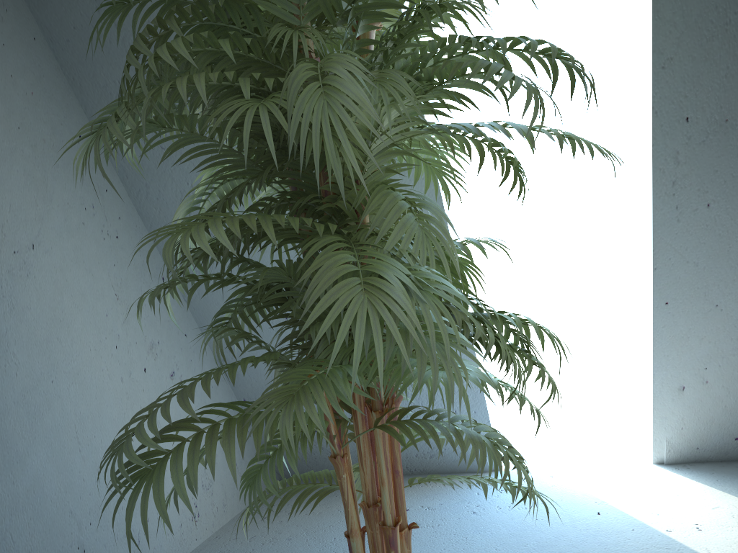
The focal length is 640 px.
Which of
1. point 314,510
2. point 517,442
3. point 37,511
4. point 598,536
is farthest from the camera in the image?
point 517,442

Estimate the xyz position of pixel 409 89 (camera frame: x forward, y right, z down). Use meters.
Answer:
(0.93, 0.06, -0.27)

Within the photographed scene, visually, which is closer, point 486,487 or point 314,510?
point 486,487

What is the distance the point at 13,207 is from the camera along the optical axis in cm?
181

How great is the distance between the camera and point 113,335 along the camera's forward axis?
2.16 metres

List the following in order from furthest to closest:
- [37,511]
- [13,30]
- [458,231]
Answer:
[458,231]
[13,30]
[37,511]

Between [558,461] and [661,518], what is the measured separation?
777 millimetres

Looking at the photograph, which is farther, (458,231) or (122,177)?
(458,231)

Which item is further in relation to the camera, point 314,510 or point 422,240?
point 314,510

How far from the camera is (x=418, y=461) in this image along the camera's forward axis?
3.04 metres

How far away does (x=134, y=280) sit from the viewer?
7.56 ft

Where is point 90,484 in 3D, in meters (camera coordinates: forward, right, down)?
(1.97, -0.86, 0.64)

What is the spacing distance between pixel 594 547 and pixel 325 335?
4.88 feet

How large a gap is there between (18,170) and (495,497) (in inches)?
83.3

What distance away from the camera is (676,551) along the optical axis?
196 centimetres

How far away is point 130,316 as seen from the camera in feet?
7.41

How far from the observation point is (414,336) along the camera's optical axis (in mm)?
741

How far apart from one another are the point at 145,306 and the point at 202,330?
391 mm

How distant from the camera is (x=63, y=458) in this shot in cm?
187

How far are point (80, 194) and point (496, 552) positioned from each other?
5.92 feet

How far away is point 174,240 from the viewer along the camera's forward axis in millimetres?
828

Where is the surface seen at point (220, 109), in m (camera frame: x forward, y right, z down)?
(0.88, -0.21, -0.23)

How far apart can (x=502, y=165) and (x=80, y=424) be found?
58.8 inches
